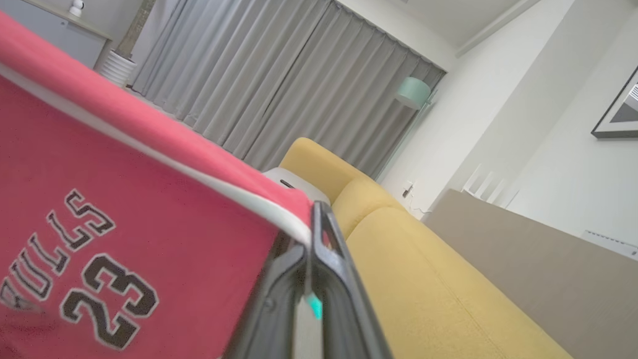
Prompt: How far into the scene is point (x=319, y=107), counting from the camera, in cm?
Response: 354.7

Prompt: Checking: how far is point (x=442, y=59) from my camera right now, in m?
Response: 3.372

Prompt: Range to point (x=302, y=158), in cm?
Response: 275.6

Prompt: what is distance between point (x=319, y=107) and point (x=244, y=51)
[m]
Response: 1.073

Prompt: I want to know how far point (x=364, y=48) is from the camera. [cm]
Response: 347.4

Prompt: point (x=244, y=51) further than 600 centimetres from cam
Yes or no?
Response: No.

